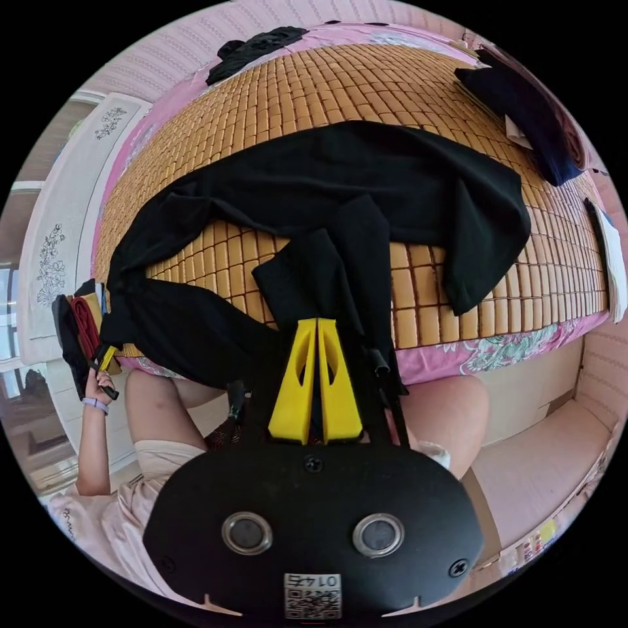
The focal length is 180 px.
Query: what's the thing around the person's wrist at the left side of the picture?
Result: it's a light purple band.
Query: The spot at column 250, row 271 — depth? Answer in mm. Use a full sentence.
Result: Looking through the camera, the spot at column 250, row 271 is about 217 millimetres away.
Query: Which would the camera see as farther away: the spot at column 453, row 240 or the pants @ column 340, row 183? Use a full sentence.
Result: Of the spot at column 453, row 240 and the pants @ column 340, row 183, the one sitting further away is the pants @ column 340, row 183.
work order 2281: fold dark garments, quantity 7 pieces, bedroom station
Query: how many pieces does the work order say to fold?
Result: the work order says to fold 7 pieces.
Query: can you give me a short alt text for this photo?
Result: handling dark clothing on a bed with a yellow gripper
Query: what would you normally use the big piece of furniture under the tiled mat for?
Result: sleeping or lying down
